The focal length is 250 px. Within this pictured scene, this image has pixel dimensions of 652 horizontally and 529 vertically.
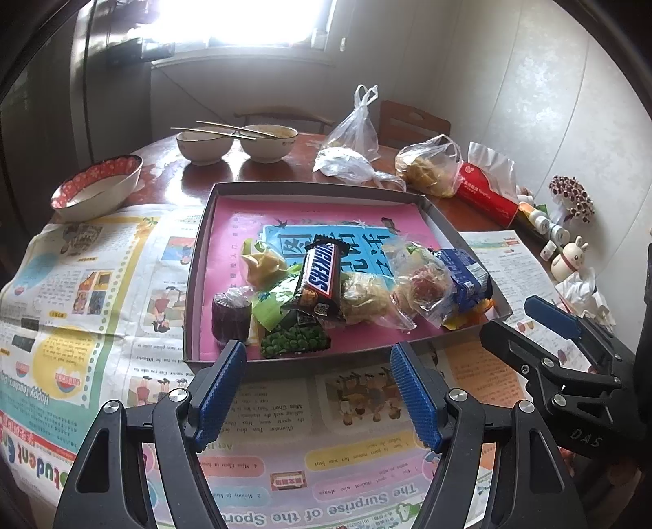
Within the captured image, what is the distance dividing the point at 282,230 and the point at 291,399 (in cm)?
18.1

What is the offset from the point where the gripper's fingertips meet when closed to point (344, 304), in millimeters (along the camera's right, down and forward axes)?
(18, -16, 54)

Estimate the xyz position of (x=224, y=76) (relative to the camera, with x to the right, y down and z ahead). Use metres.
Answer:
(-0.463, -0.970, 0.845)

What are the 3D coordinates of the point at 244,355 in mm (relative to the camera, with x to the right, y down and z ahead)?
(-37, 37, 113)

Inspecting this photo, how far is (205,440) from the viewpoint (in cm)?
6.2

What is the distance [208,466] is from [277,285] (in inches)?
5.65

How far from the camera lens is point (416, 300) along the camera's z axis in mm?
189

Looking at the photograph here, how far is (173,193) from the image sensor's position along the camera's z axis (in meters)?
0.319

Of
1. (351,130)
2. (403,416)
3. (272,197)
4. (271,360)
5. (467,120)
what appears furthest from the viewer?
(467,120)

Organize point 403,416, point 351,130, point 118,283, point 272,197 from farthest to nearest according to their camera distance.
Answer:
1. point 351,130
2. point 272,197
3. point 118,283
4. point 403,416

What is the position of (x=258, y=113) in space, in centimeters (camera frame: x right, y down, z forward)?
(-30.8, -81.4, 101.9)

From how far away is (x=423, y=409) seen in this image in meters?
0.074

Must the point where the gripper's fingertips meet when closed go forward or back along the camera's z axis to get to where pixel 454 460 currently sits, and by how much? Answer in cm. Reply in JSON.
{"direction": "back", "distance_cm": 8.5}

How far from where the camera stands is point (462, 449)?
49mm

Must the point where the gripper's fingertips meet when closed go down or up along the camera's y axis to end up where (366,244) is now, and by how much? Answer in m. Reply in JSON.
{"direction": "up", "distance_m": 0.074}

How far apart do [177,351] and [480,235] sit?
0.481 metres

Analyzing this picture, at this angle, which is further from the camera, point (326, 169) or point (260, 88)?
point (260, 88)

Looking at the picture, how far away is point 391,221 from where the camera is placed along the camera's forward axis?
1.084 ft

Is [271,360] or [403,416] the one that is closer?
[271,360]

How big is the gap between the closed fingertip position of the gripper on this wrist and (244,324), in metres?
0.064

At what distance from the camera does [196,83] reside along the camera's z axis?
823 millimetres

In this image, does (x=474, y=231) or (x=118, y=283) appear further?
(x=474, y=231)

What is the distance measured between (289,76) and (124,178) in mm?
1042

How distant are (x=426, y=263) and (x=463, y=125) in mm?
1258

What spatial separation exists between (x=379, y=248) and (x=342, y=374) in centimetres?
15.9

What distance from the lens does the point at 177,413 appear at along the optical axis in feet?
0.207

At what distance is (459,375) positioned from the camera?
19.9 cm
